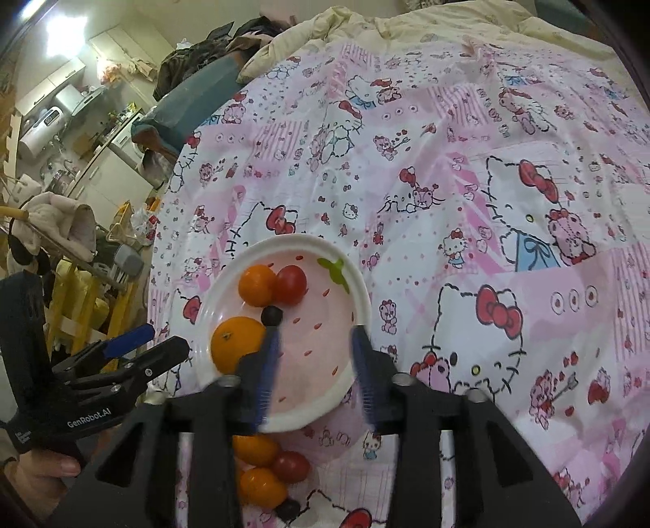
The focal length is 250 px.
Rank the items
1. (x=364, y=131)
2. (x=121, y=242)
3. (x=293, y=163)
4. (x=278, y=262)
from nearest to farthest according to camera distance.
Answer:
(x=278, y=262), (x=364, y=131), (x=293, y=163), (x=121, y=242)

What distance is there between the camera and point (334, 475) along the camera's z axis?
0.502 ft

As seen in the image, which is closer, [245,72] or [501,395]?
[501,395]

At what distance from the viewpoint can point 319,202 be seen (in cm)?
28.7

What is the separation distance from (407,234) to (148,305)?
42.3 centimetres

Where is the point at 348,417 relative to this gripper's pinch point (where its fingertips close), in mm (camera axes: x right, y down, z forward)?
(26, 82, 48)

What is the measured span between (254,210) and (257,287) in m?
0.136

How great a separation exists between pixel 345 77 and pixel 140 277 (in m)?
1.748

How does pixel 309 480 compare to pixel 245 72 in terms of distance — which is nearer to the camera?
pixel 309 480

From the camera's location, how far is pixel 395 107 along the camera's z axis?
1.027ft

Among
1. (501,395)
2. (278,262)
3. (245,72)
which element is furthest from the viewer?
(245,72)

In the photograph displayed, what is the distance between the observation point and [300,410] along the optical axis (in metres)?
0.180

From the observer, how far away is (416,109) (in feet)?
0.961

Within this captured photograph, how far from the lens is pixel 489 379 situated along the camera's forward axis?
13.5 cm

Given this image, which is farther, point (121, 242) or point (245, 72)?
point (121, 242)

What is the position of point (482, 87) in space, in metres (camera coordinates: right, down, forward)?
(0.254, -0.278, 0.237)

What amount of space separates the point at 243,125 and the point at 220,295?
0.329 metres

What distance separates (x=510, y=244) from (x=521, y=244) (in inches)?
0.48

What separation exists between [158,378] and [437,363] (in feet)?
1.041

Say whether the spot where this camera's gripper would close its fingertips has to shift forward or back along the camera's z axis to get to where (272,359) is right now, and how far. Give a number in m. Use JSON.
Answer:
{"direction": "back", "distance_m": 0.037}

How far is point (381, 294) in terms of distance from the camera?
8.26 inches

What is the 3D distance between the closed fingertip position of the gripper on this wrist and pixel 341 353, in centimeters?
8.3

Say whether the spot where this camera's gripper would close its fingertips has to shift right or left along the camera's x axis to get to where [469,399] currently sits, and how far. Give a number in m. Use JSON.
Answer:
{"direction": "right", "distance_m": 0.047}

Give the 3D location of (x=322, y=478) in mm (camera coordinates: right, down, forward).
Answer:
(6, 173, 155)

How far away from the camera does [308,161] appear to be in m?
0.334

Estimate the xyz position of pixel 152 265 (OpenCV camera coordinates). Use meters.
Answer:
(-0.291, -0.010, 0.381)

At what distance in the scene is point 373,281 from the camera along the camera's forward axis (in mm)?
219
